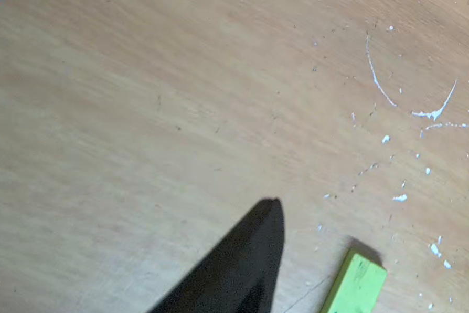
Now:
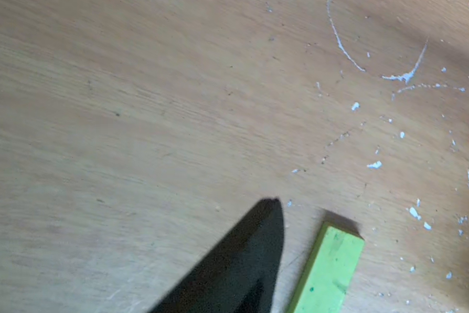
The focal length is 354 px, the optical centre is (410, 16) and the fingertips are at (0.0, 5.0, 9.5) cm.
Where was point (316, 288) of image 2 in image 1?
out of view
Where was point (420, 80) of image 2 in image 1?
[447, 118]
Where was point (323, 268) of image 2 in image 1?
[347, 294]
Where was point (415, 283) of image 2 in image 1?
out of view
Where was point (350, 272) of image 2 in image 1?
[372, 302]
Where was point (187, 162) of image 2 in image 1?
[233, 178]
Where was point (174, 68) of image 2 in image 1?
[230, 90]
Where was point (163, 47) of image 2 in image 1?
[222, 71]
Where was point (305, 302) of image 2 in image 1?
out of view
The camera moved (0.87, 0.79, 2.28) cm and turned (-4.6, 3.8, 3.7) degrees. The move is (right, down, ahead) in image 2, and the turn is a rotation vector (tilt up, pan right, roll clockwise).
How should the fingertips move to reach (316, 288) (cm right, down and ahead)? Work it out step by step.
In image 1: out of view, so can't triangulate
Depth by eye ≈ 23.2 cm
Right of the camera ≈ -6.2 cm
Down from the camera ≈ 16.8 cm
Offset = (right, down, depth) - fingertips = (-6.2, 16.8, 23.2) - (0.0, 5.0, 9.5) = (-6.2, 11.8, 13.7) cm
Between the fingers? no
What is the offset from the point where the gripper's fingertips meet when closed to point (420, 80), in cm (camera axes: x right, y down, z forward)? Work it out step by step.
In image 1: (447, 118)
Lens distortion: small
Corrected for the turn = (447, 118) rotated by (4.6, -3.8, -3.7) degrees = (428, 86)
Parallax in x = 428 - 420 = 8 px, too small to triangulate
Depth by eye ≈ 31.4 cm
Right of the camera ≈ 0.9 cm
Down from the camera ≈ 5.3 cm
Offset = (right, down, depth) - fingertips = (0.9, 5.3, 31.4) - (0.0, 5.0, 9.5) = (0.9, 0.3, 21.9) cm
Between the fingers? no
